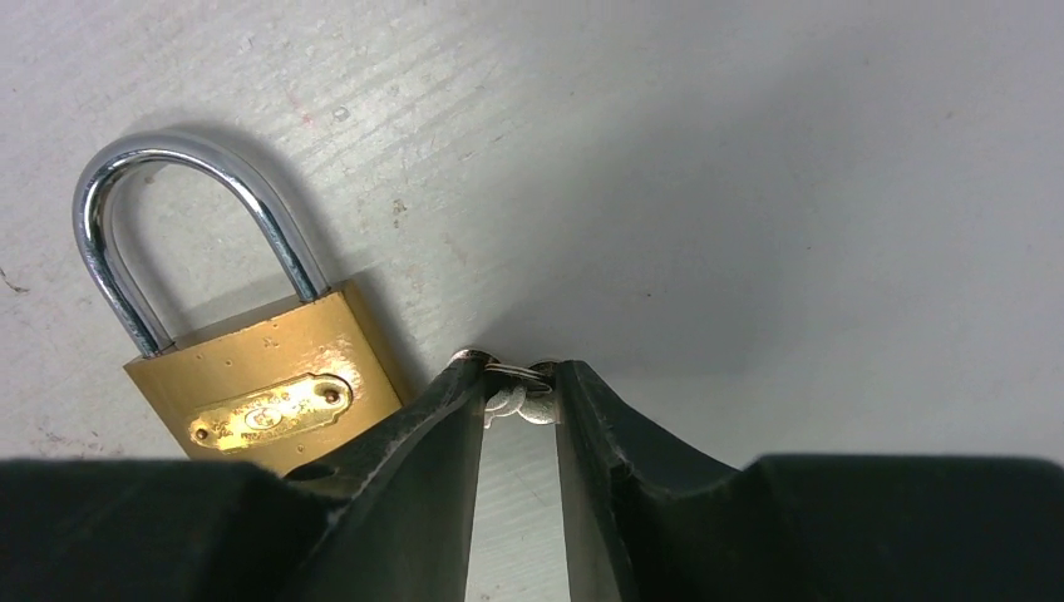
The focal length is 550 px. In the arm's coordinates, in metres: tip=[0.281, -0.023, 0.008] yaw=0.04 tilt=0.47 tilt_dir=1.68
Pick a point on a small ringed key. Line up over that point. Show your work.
Small ringed key: pixel (515, 400)
Going straight down, the gripper lands at: (517, 362)
Offset right in the picture ≈ -0.001 m
Offset up in the picture ≈ -0.012 m
Picture right, in the arm's axes = (cos(yaw), sin(yaw)) = (cos(0.04), sin(0.04)) = (0.999, 0.040)
Picture up, in the arm's axes = (-sin(yaw), cos(yaw)) = (-0.040, 0.999)
Move = offset right × picture right + offset up × picture up = -0.001 × (0.999, 0.040) + (-0.012) × (-0.040, 0.999) = (-0.001, -0.012) m
Goal = tip + move = (0.281, -0.023) + (-0.001, -0.012) = (0.280, -0.035) m
Length of the move = √((-0.001)² + (-0.012)²) = 0.012 m
Lined up to begin with (within 0.02 m)? 0.012 < 0.02, so yes
